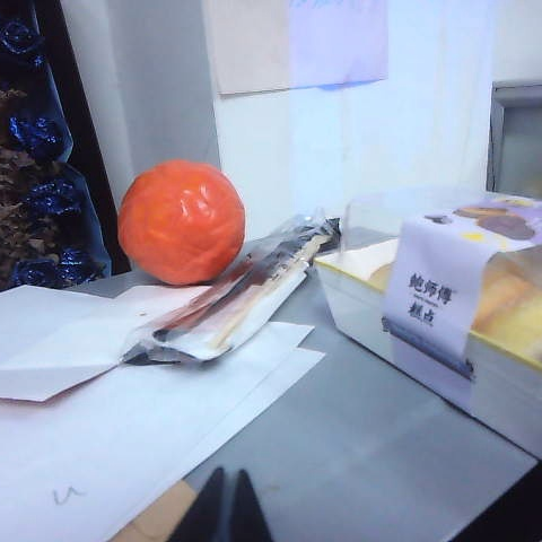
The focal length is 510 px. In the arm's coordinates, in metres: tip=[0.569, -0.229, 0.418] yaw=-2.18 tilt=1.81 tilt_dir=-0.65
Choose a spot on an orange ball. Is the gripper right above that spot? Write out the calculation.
Orange ball: at (182, 220)
Where the gripper would land: below the picture
Gap right in the picture ≈ -0.043 m
Gap up in the picture ≈ 0.201 m
Picture right, in the arm's axes = (cos(yaw), sin(yaw)) = (cos(-2.18), sin(-2.18)) = (-0.572, -0.820)
Picture up, in the arm's axes = (-sin(yaw), cos(yaw)) = (0.820, -0.572)
Move = gap right × picture right + gap up × picture up = -0.043 × (-0.572, -0.820) + 0.201 × (0.820, -0.572) = (0.189, -0.080) m
Goal = tip + move = (0.569, -0.229) + (0.189, -0.080) = (0.758, -0.309) m
Length of the move = √(0.189² + (-0.080)²) = 0.205 m
Lined up (within 0.02 m)? 0.205 ≥ 0.02, so no
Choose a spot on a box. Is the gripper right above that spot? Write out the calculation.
Box: at (486, 328)
Where the gripper would land: below the picture
Gap right in the picture ≈ 0.073 m
Gap up in the picture ≈ 0.068 m
Picture right, in the arm's axes = (cos(yaw), sin(yaw)) = (cos(-2.18), sin(-2.18)) = (-0.572, -0.820)
Picture up, in the arm's axes = (-sin(yaw), cos(yaw)) = (0.820, -0.572)
Move = gap right × picture right + gap up × picture up = 0.073 × (-0.572, -0.820) + 0.068 × (0.820, -0.572) = (0.014, -0.099) m
Goal = tip + move = (0.569, -0.229) + (0.014, -0.099) = (0.583, -0.328) m
Length of the move = √(0.014² + (-0.099)²) = 0.100 m
Lined up (within 0.02 m)? 0.100 ≥ 0.02, so no
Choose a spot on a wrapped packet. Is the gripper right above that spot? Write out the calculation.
Wrapped packet: at (238, 298)
Where the gripper would land: below the picture
Gap right in the picture ≈ -0.015 m
Gap up in the picture ≈ 0.176 m
Picture right, in the arm's axes = (cos(yaw), sin(yaw)) = (cos(-2.18), sin(-2.18)) = (-0.572, -0.820)
Picture up, in the arm's axes = (-sin(yaw), cos(yaw)) = (0.820, -0.572)
Move = gap right × picture right + gap up × picture up = -0.015 × (-0.572, -0.820) + 0.176 × (0.820, -0.572) = (0.153, -0.088) m
Goal = tip + move = (0.569, -0.229) + (0.153, -0.088) = (0.722, -0.317) m
Length of the move = √(0.153² + (-0.088)²) = 0.177 m
Lined up (within 0.02 m)? 0.177 ≥ 0.02, so no
